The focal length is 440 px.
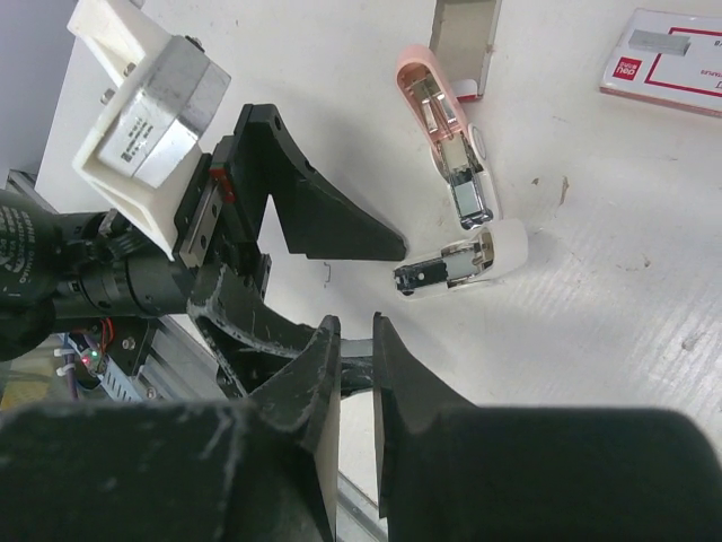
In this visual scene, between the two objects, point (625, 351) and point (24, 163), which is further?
point (24, 163)

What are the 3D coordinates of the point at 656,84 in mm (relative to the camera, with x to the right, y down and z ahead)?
(144, -93, 213)

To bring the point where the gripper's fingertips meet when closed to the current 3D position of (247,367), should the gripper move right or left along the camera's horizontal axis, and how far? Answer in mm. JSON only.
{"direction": "left", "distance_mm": 47}

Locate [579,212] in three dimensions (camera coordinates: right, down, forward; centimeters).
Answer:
(11.9, -3.4, 23.9)

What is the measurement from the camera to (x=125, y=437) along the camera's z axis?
0.105 feet

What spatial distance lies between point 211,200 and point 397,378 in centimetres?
13.9

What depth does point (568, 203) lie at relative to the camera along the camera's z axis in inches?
9.54

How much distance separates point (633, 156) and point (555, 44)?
80 millimetres

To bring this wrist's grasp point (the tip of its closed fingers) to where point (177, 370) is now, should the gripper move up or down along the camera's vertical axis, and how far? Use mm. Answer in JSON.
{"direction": "down", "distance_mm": 74}

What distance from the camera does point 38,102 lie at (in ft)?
2.018

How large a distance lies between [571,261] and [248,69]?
305 mm

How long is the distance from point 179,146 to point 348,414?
0.226 m

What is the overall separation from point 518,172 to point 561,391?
126mm

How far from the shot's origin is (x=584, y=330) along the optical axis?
9.26 inches

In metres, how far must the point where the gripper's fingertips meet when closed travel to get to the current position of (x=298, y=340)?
0.049

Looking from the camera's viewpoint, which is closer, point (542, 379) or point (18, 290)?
point (18, 290)

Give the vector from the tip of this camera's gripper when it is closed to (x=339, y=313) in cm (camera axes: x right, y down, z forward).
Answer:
(-1.6, 1.1, 16.9)

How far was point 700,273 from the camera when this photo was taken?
0.210 m

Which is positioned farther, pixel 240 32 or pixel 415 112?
pixel 240 32

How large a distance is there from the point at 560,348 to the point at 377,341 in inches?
6.46

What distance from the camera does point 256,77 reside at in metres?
0.372

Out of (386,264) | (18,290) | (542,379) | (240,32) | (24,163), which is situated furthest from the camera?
(24,163)

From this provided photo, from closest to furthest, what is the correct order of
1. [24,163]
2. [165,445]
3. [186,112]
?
[165,445], [186,112], [24,163]

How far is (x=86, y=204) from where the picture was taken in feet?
1.672

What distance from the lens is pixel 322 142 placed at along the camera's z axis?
333 mm

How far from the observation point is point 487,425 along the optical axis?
0.108ft

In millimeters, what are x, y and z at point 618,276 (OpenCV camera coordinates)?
(134, 1, 228)
